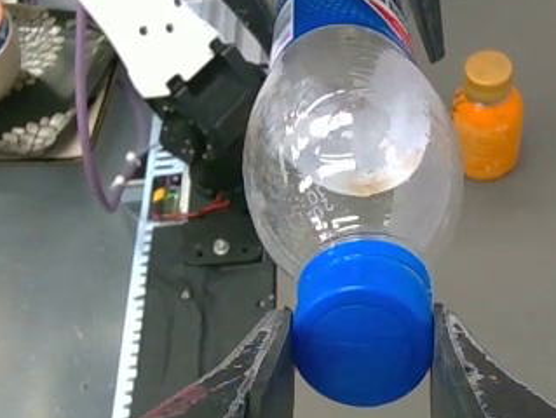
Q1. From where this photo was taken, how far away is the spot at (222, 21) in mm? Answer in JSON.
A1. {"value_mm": 781}

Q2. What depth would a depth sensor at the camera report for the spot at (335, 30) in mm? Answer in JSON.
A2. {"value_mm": 194}

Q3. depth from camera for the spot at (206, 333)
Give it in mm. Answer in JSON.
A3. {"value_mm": 582}

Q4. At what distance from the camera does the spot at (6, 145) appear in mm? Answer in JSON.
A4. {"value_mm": 707}

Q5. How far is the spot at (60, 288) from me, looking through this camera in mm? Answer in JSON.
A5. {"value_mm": 636}

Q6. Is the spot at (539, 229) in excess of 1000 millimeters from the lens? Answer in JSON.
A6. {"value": false}

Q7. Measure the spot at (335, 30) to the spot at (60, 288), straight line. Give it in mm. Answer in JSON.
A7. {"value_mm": 503}

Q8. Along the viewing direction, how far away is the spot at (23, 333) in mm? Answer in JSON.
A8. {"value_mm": 618}

